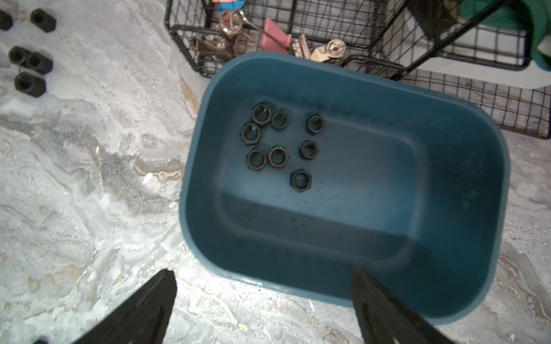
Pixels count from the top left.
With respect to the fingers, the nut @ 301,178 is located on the right.
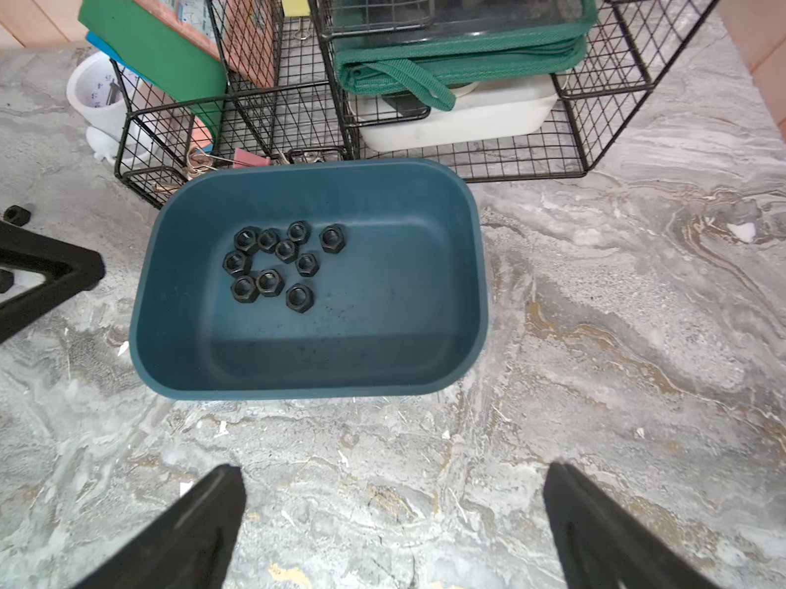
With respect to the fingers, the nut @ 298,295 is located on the left.
